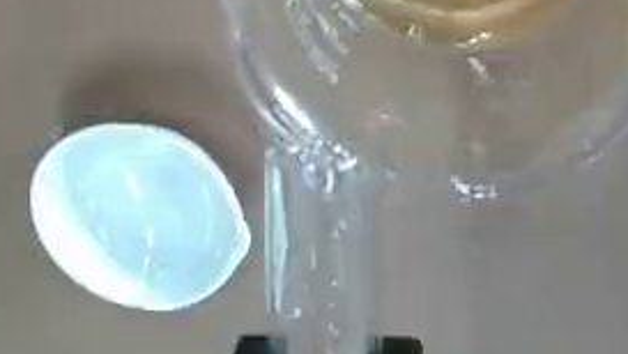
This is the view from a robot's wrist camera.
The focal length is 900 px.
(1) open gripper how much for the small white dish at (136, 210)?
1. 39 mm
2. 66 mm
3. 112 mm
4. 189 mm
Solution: 2
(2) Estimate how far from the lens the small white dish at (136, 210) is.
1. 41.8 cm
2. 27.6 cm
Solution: 2
